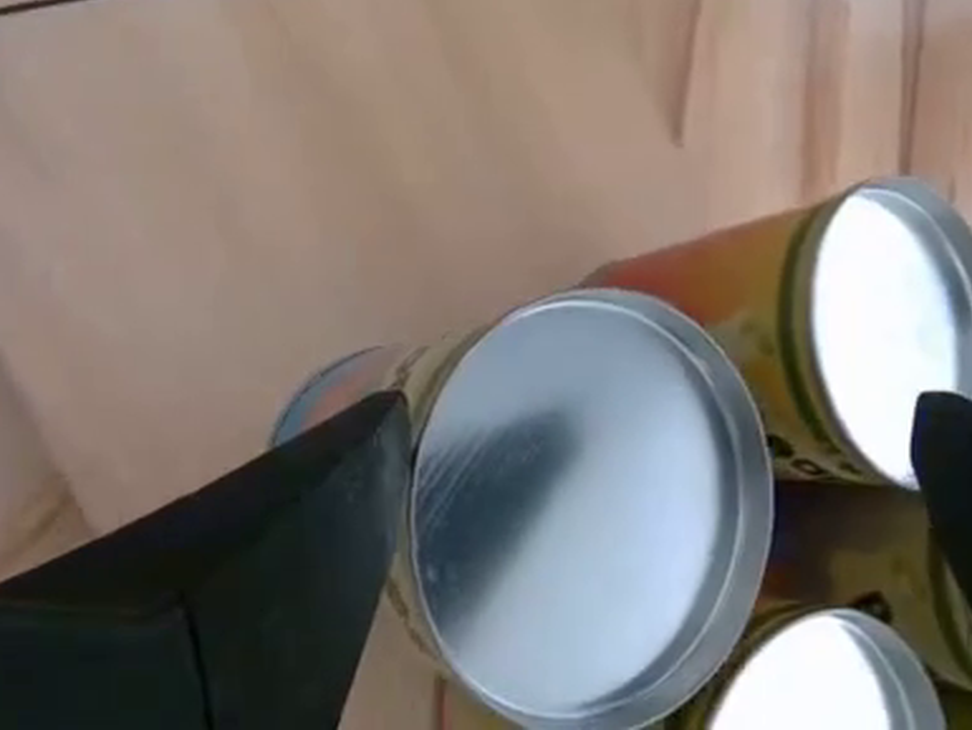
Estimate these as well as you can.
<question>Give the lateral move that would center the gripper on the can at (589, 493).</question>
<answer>In the left-right direction, the can at (589, 493) is displaced from the claw by 1.3 centimeters left.</answer>
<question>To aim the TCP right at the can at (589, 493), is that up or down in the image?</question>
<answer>For the fingers to point right at the can at (589, 493), the wrist-cam view says move down.</answer>
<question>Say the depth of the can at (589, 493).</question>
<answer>The estimated depth of the can at (589, 493) from the camera is 12.7 centimeters.</answer>
